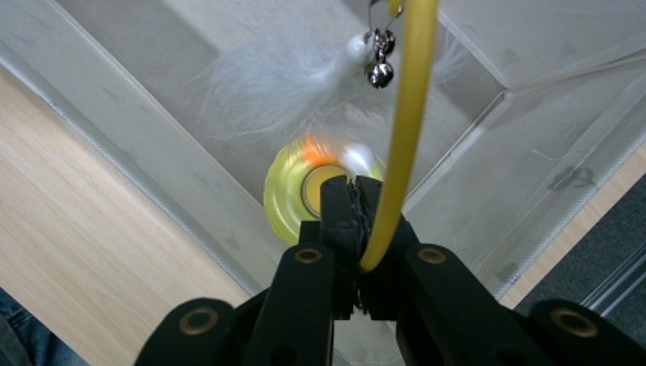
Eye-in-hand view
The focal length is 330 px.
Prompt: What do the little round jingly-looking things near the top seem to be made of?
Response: Shiny silver metal

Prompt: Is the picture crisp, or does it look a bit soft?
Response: It looks a bit soft, with the fine details slightly blurred.

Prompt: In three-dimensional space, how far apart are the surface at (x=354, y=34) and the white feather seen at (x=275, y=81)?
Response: 9.2 cm.

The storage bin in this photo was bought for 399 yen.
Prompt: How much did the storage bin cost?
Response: 399 yen

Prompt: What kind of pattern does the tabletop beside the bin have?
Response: Light wood grain

